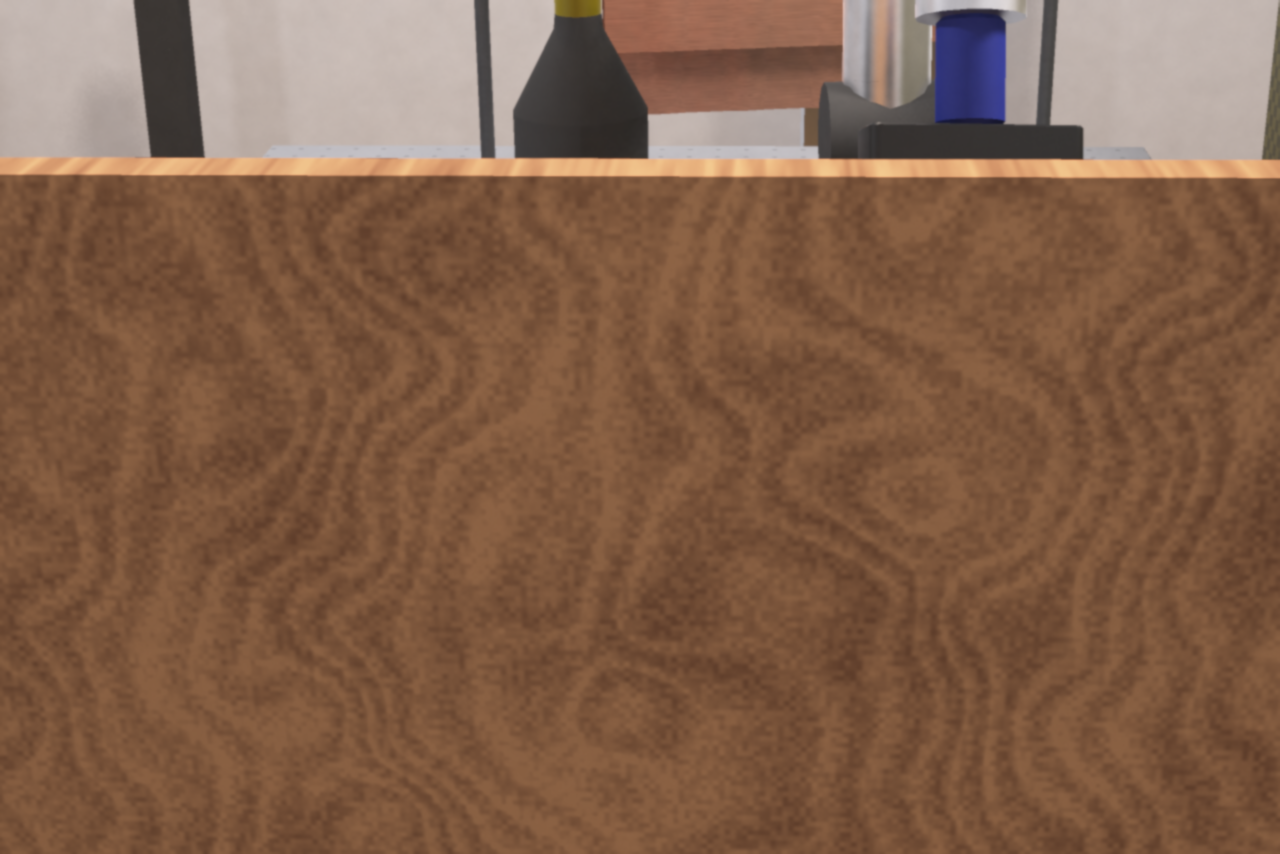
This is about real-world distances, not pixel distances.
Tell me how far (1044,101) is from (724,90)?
11.17 inches

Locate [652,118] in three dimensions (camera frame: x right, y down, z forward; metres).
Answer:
(0.027, -0.667, 4.330)

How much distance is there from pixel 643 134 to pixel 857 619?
689 millimetres

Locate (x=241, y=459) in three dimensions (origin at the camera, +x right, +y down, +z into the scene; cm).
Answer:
(-12.9, 1.1, 64.8)

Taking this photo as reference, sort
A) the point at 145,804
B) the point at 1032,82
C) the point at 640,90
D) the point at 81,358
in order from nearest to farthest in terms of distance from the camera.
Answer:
1. the point at 81,358
2. the point at 145,804
3. the point at 640,90
4. the point at 1032,82

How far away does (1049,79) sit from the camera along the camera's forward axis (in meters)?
1.761

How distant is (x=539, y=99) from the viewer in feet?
4.180

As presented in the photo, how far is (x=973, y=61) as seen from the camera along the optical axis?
1.133 m

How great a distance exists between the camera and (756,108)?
1761mm

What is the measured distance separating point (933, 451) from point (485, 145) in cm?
114.8

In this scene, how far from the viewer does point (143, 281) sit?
626 mm

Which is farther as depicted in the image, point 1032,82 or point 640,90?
point 1032,82

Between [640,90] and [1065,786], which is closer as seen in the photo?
[1065,786]

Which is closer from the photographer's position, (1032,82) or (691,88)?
(691,88)

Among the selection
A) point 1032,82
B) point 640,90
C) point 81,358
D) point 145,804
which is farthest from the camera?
point 1032,82

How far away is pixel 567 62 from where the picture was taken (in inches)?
49.92

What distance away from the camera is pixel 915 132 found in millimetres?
1130

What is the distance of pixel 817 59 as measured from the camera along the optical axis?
1.749 meters

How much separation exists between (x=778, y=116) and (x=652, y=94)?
8.672 ft

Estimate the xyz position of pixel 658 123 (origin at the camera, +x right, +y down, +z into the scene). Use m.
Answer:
(0.040, -0.657, 4.335)

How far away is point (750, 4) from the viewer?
67.01 inches

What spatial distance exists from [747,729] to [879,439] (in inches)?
4.50

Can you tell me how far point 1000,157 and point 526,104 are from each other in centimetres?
31.8
